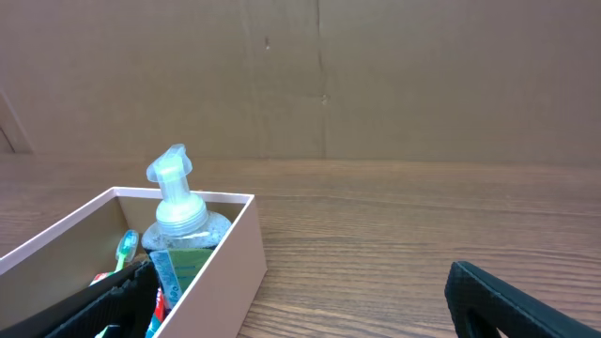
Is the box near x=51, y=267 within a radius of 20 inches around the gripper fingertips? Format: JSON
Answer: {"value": true}
